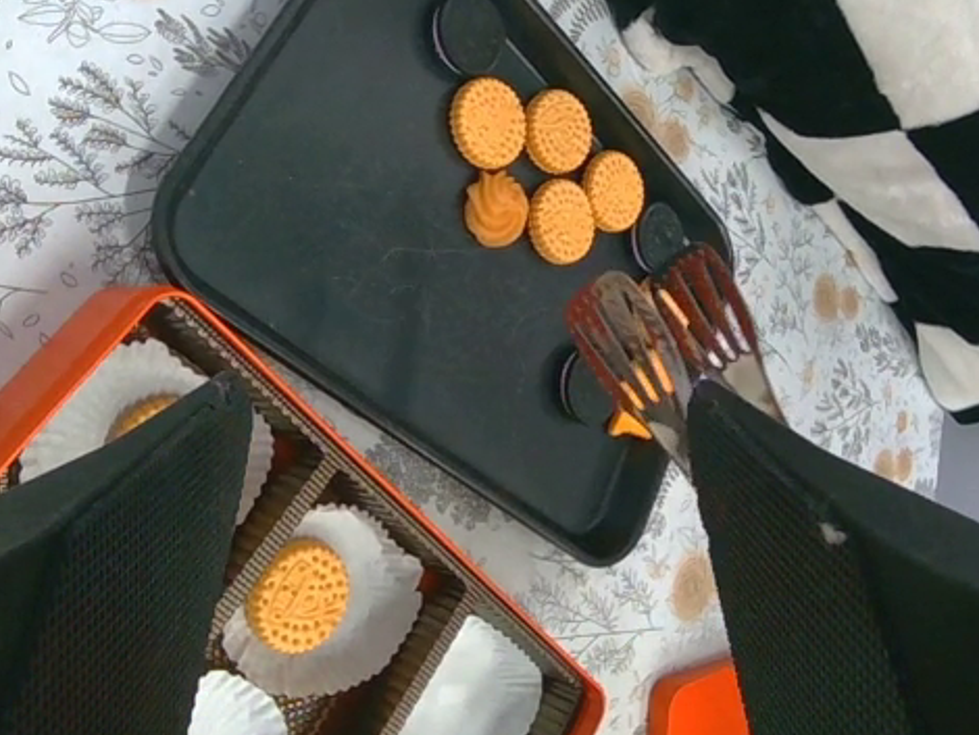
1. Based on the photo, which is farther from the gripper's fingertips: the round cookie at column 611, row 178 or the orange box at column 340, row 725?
round cookie
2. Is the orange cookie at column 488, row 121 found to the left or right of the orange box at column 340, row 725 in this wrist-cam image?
right
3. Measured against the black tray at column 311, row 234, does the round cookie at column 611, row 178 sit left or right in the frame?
right
